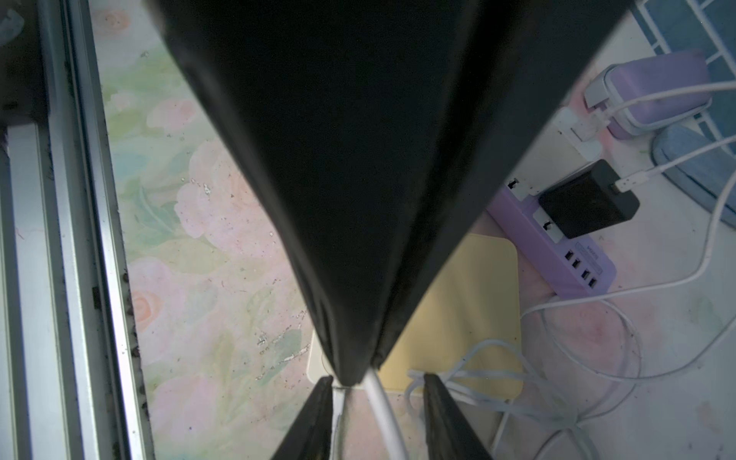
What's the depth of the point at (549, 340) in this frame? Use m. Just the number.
0.264
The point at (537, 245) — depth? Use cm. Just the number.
25.7
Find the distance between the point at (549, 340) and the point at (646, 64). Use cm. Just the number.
33.9
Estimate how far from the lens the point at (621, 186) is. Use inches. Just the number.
8.2
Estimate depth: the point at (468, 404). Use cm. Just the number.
23.7
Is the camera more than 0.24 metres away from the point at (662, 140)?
Yes
